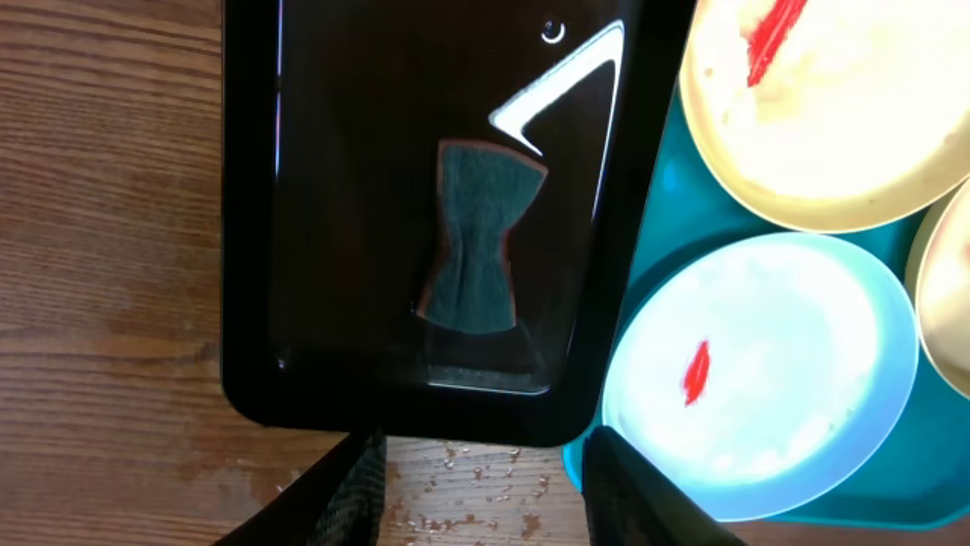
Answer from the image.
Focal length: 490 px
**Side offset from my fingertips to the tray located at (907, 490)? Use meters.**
right: 0.293 meters

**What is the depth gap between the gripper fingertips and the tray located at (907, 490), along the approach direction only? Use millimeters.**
about 169 millimeters

